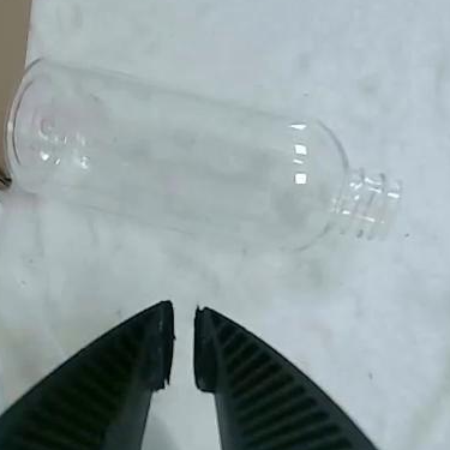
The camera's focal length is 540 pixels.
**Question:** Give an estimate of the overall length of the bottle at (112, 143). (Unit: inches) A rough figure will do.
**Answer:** I'd put the bottle at (112, 143) at 5in.

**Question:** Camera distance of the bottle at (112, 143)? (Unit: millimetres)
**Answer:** That's 190mm.

